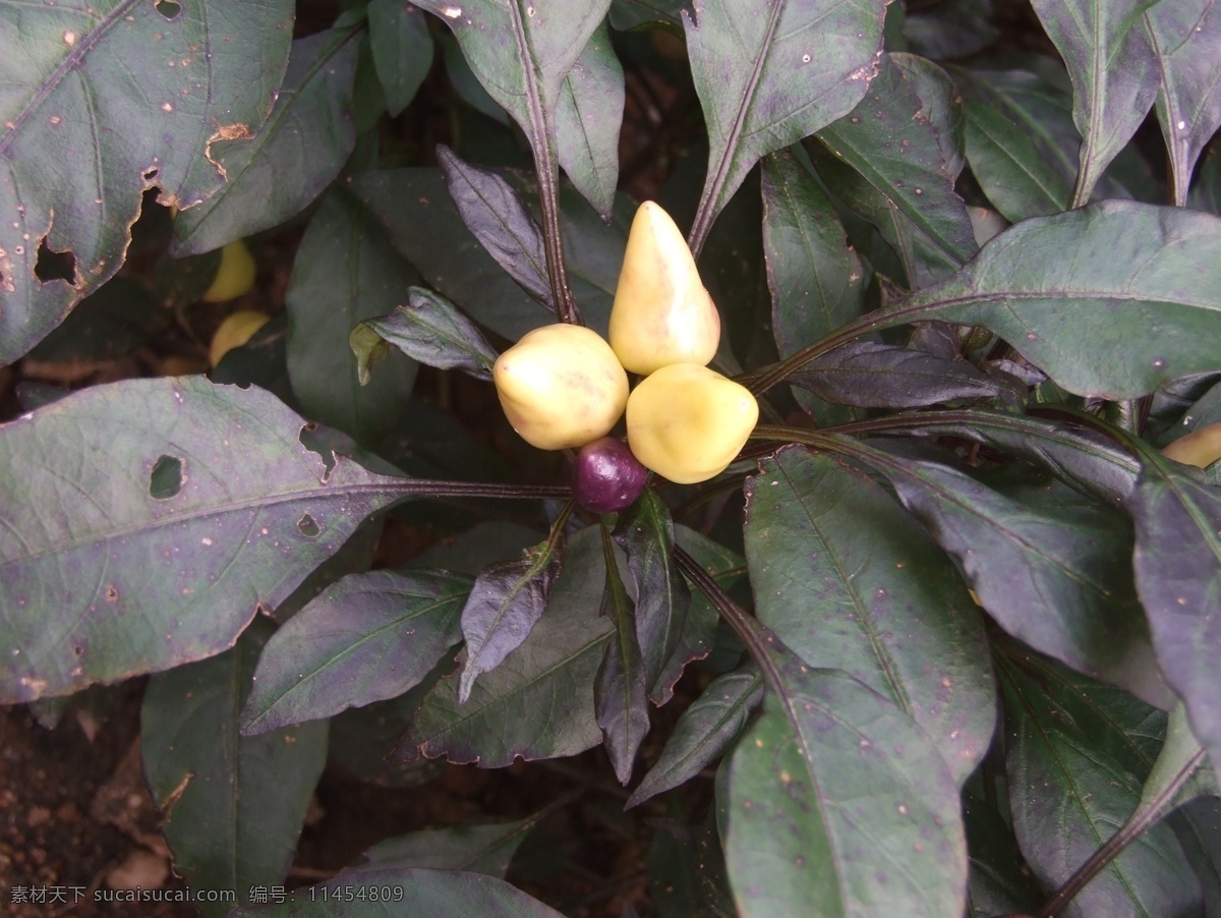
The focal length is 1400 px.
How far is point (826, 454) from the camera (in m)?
0.22
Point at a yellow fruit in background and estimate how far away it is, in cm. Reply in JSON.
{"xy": [660, 299], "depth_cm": 20.6}
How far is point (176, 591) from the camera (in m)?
0.21
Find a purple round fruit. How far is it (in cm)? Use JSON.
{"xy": [606, 476], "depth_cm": 21.0}
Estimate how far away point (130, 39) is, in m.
0.23
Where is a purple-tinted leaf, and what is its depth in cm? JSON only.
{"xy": [621, 675], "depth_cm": 21.7}
